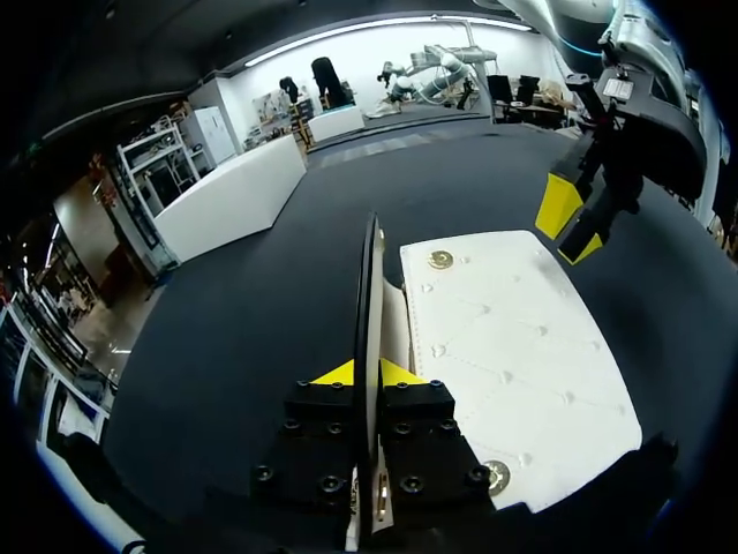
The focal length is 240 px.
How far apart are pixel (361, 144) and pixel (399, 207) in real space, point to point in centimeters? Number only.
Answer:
67.2
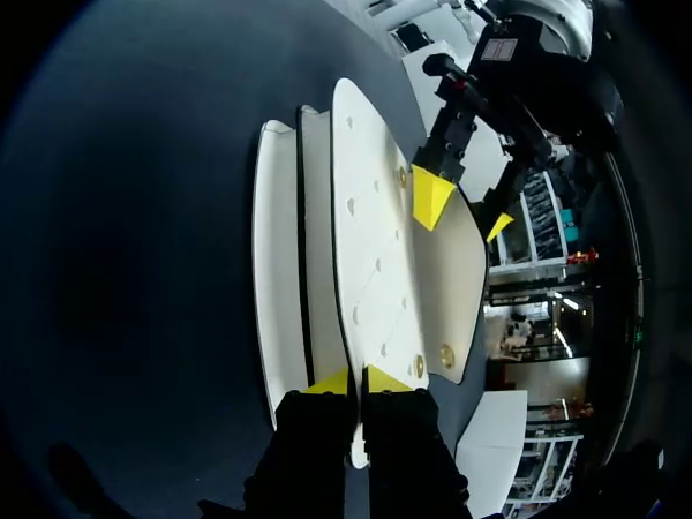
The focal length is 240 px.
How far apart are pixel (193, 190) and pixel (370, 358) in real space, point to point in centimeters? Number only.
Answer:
12.5
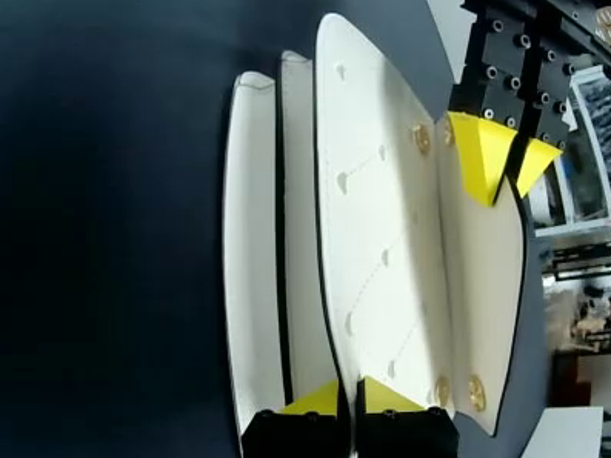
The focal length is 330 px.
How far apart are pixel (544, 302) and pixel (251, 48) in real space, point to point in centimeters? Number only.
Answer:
68.4
